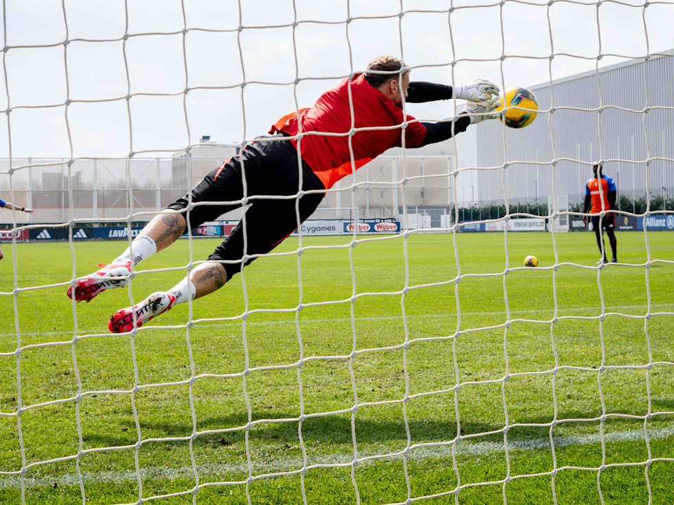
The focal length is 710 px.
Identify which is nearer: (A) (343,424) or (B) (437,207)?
(A) (343,424)

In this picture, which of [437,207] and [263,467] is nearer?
[263,467]

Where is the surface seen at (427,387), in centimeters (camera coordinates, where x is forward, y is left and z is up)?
(404, -51, -76)

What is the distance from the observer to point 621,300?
7757mm

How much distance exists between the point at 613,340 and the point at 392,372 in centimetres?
195

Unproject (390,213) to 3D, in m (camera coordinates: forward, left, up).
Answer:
(38.34, -2.90, 2.08)

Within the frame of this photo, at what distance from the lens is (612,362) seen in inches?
184

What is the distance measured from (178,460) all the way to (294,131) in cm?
161

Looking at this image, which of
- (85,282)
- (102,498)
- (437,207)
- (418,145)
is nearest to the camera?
(102,498)

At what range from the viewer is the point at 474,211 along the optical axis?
3654 centimetres

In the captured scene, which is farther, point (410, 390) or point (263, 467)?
point (410, 390)

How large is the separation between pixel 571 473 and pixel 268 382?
6.11 feet

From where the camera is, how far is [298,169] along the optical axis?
10.9 feet

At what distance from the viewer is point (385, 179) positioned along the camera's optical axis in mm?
36759

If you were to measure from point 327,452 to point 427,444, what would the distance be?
464mm

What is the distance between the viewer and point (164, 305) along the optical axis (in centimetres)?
341

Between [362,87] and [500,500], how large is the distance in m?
1.90

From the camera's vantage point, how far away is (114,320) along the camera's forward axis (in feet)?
10.7

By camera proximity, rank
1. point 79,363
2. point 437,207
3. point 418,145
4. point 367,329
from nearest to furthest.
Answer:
point 418,145
point 79,363
point 367,329
point 437,207

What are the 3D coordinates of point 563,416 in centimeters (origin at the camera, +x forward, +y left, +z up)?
(355, -112, -81)

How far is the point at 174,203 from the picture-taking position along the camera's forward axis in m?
3.47

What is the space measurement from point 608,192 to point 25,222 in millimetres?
29336

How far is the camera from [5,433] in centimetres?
330
